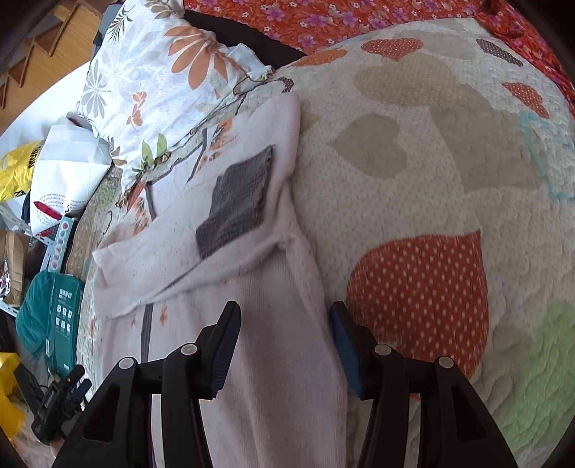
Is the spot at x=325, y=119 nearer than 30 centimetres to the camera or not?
yes

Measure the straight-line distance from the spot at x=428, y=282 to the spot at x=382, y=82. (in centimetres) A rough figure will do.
approx 20 centimetres

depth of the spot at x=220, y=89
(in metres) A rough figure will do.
About 0.32 metres from the camera.

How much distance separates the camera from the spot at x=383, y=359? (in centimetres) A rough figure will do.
7 centimetres, roughly.

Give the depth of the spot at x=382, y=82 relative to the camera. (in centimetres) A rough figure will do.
Roughly 18 centimetres.

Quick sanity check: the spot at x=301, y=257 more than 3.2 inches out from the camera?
yes

